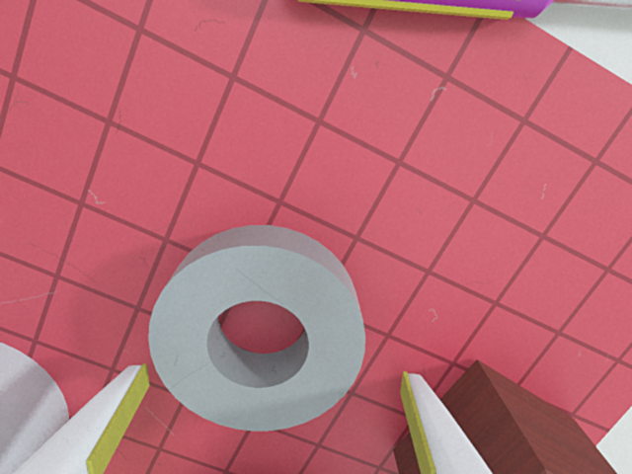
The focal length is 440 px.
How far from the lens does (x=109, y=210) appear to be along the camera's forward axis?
0.142 meters

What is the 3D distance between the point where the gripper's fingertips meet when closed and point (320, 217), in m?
0.055

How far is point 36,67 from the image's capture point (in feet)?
0.415

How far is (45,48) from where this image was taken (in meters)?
0.125

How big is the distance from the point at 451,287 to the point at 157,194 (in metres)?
0.104

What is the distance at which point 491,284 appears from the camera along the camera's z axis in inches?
6.09

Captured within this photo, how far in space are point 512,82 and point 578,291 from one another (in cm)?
7.8

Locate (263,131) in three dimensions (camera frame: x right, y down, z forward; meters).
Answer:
(-0.016, -0.032, 0.135)

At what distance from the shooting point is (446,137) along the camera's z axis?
13.7 centimetres

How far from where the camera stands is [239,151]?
13.6cm

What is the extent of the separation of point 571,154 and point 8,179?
0.581ft

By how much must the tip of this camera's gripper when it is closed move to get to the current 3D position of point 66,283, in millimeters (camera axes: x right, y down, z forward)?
(-71, -31, 4)

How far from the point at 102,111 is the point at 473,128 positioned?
0.113 metres

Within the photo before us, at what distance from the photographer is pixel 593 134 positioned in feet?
0.452

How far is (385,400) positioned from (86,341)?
0.370ft

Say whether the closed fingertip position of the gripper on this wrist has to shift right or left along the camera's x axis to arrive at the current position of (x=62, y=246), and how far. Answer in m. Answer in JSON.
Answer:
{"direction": "left", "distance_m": 0.070}

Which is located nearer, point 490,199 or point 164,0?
point 164,0

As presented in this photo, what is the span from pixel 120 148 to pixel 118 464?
0.128m

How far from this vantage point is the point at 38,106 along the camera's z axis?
0.130m

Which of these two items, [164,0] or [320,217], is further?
[320,217]

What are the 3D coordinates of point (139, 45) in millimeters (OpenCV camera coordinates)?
(-50, -54, 125)

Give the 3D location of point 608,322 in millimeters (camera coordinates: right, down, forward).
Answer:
(107, 31, 161)

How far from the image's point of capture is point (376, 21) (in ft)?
0.410
